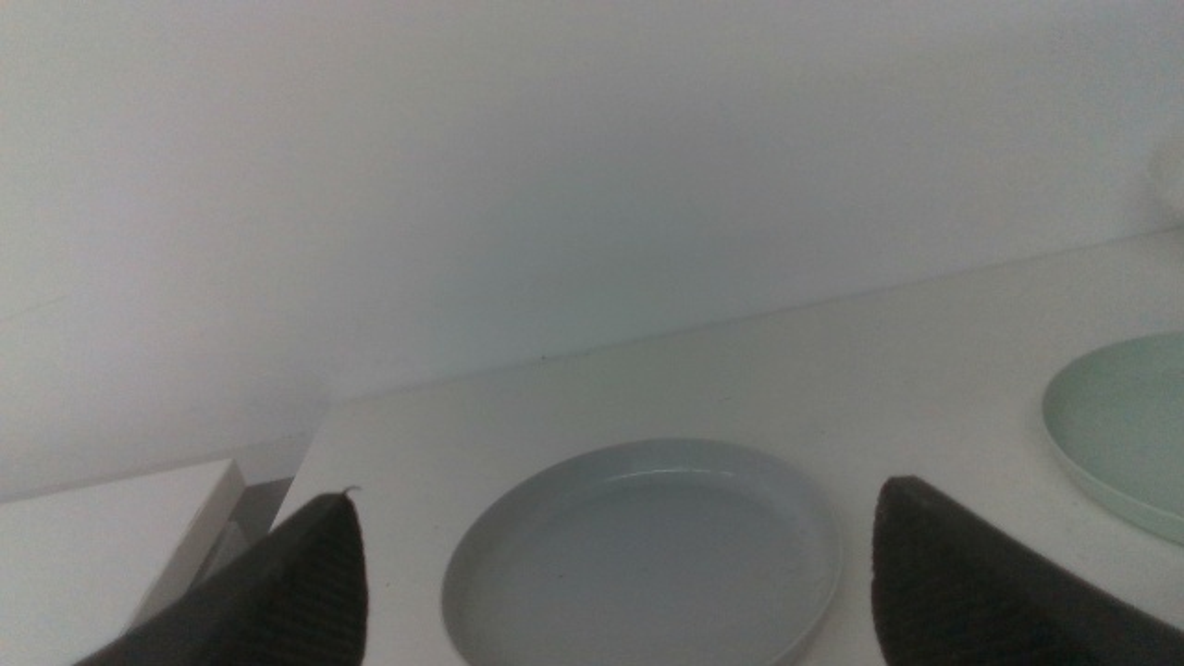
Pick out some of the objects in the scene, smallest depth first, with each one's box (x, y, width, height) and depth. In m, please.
- gray plate: [442, 440, 400, 226], 0.419 m
- light green plate: [1043, 333, 141, 211], 0.445 m

